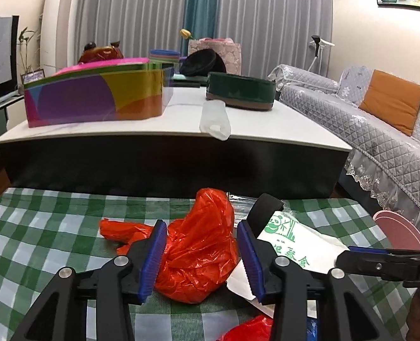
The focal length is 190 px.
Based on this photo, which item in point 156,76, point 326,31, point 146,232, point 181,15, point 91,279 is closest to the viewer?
point 91,279

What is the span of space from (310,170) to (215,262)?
0.200 meters

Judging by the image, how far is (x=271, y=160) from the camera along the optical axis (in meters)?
0.241

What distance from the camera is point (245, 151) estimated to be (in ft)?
0.756

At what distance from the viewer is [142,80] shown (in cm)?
21.0

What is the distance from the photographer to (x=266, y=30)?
163.9 centimetres

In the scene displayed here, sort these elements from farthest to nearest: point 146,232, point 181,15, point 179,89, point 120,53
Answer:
point 181,15 → point 179,89 → point 120,53 → point 146,232

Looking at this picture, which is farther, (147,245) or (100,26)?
(100,26)

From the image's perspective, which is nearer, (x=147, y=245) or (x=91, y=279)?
(x=91, y=279)

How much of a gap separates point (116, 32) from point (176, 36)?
648mm

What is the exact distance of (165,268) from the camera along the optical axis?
0.130 meters

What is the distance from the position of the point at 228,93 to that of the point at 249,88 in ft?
0.129

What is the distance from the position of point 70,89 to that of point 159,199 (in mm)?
200

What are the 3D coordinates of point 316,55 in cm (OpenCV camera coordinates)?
(118.3, -126.9, 162.6)

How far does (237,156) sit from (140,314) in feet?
0.655

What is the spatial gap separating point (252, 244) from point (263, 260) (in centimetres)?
1.3

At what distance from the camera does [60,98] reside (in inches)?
7.77

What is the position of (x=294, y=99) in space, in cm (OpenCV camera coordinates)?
(63.1, -52.9, 127.7)

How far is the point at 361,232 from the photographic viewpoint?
9.04 inches

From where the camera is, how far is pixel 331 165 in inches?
10.22

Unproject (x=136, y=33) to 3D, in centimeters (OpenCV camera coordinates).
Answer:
(-72.9, -140.6, 151.6)

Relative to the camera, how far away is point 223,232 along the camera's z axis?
0.434 feet

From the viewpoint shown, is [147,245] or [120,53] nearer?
[147,245]
